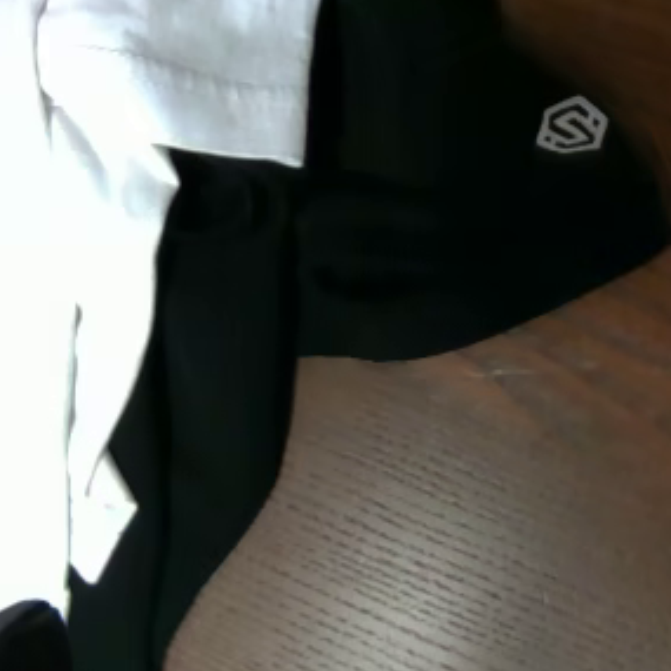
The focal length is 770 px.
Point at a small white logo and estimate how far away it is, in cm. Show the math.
Pixel: (575, 123)
Opposite edges: (542, 124), (606, 124)
Size in the image = 606 - 542 = 64 px
Physical size ≈ 1.7 cm
Distance = focal length · physical size / size in the image = 770 · 1.7 / 64 = 20.5 cm
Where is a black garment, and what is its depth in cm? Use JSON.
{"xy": [382, 253], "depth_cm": 21.1}
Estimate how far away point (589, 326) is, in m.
0.220
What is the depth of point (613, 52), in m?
0.214
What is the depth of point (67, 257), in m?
0.215
